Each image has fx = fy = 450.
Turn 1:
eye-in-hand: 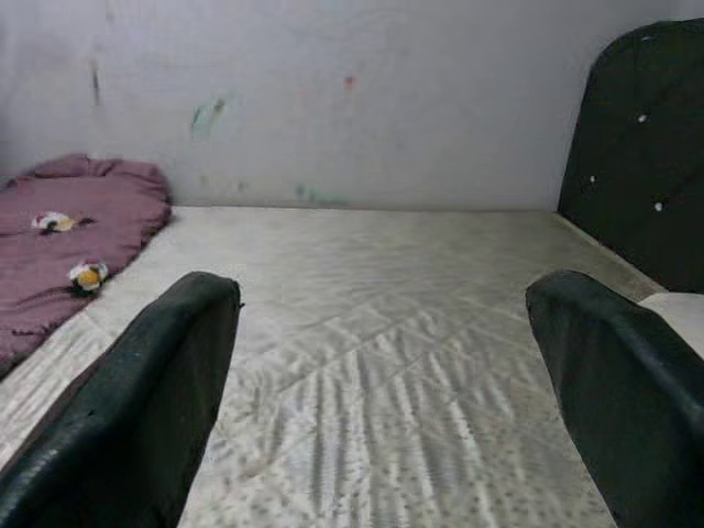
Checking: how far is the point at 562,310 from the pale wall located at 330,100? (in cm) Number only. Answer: 129.5
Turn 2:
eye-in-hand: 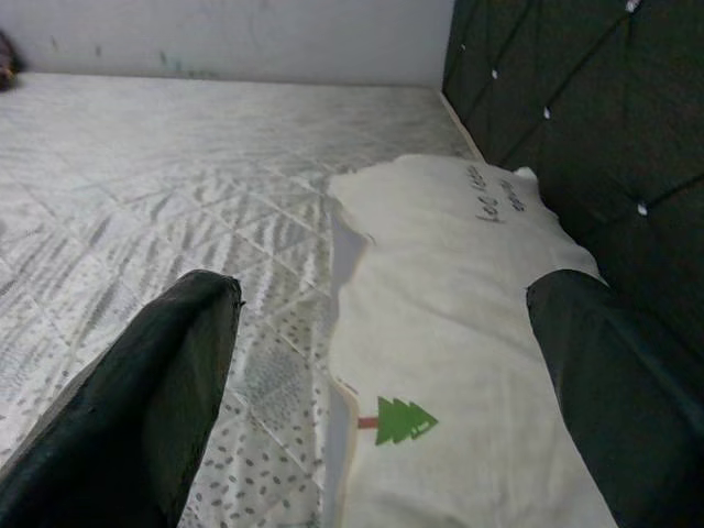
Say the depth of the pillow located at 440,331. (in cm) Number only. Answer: 37.3
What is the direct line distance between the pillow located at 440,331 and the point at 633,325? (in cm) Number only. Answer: 30.4
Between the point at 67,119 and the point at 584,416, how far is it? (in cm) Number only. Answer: 126.5
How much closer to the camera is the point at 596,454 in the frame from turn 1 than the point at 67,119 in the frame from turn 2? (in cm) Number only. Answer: 97.6
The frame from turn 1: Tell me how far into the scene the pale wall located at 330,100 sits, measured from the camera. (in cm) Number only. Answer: 129.1
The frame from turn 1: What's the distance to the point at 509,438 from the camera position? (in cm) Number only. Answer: 59.7
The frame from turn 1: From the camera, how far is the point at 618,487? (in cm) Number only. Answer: 7.4
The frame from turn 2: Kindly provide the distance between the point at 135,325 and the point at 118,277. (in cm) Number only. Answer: 63.4
